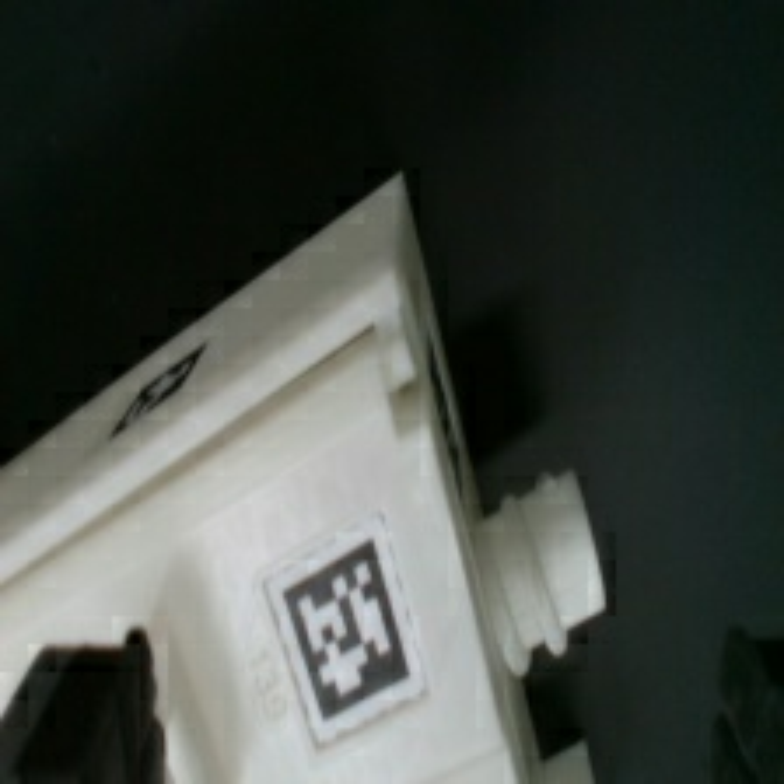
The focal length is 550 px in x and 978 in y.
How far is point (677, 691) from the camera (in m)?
0.18
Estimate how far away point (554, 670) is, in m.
0.18
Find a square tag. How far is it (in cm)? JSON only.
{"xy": [341, 614], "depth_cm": 11.2}
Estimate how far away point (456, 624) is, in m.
0.11
